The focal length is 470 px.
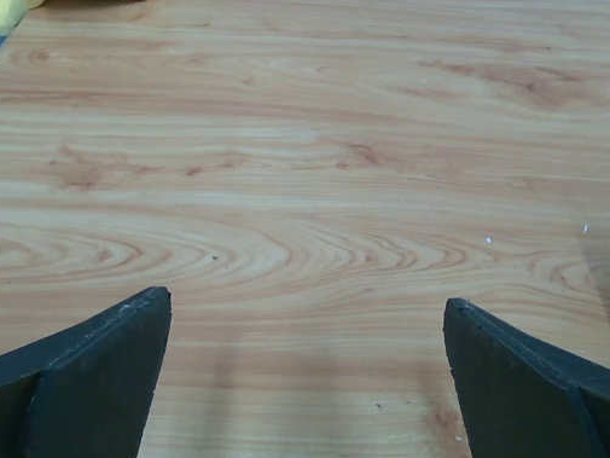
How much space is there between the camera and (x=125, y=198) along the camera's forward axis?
28.9 centimetres

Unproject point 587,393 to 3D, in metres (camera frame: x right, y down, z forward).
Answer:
(0.045, 0.026, 0.074)

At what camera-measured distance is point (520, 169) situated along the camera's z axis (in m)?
0.315

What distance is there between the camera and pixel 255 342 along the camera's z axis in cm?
23.4

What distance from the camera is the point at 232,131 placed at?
12.95 inches

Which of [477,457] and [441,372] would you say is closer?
[477,457]

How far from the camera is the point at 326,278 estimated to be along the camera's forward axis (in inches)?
10.18

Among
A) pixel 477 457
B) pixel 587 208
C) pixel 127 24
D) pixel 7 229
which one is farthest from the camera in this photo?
pixel 127 24

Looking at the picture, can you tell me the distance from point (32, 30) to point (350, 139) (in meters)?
0.288

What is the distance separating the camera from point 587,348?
0.237 meters

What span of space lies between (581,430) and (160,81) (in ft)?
1.172

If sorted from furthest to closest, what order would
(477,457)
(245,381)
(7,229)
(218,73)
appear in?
(218,73) → (7,229) → (245,381) → (477,457)

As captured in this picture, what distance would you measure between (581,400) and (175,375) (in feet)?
0.619

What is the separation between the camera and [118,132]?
1.068ft

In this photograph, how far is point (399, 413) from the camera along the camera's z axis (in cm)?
21.5

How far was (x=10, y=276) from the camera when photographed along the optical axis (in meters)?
0.254

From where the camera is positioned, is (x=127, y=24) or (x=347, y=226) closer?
(x=347, y=226)

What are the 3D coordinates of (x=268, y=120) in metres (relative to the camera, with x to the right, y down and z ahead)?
(-0.026, -0.077, 0.337)

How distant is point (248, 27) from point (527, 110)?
239mm

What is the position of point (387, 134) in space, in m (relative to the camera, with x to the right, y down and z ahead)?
(0.058, -0.066, 0.332)

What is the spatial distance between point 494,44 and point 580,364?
0.385 meters

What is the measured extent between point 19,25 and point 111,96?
132 mm
